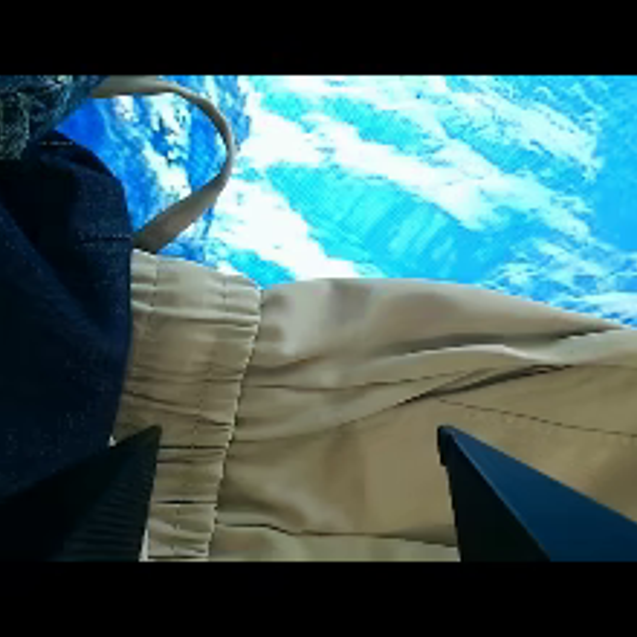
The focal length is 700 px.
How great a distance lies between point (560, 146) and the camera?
30.6 centimetres

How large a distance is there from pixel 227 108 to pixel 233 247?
5.5 centimetres

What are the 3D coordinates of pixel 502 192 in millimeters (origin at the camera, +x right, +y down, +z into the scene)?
(80, -55, 306)

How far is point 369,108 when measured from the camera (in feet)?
0.94

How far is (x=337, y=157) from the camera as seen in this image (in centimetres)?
28.7

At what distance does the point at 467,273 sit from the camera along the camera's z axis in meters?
0.31

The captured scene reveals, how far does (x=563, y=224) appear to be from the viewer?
316 millimetres

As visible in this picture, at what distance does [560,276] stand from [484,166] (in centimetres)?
6.4

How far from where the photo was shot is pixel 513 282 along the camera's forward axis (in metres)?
0.32

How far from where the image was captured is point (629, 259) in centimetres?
32.7

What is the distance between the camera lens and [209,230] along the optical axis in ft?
0.93

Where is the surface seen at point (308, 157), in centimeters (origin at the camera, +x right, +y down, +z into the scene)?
(-0.4, -6.6, 28.5)

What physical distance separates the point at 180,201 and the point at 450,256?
119mm

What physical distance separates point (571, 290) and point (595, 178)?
51 mm

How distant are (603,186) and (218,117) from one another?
17.4 cm

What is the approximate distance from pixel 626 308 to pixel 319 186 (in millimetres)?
159

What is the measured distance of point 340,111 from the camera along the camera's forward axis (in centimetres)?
28.3

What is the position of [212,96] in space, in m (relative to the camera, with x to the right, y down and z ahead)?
(-0.041, -0.086, 0.270)
